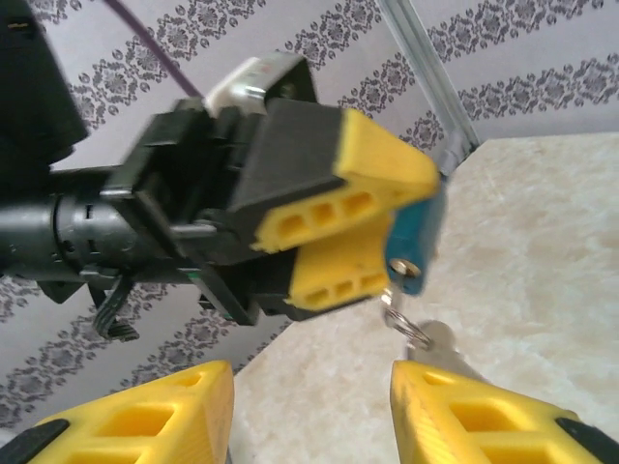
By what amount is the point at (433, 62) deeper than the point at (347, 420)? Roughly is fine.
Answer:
30 cm
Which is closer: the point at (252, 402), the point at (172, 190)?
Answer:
the point at (172, 190)
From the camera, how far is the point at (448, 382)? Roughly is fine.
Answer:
8 cm
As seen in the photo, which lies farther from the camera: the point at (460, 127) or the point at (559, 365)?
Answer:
the point at (460, 127)
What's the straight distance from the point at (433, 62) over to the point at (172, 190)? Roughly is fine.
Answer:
75 cm
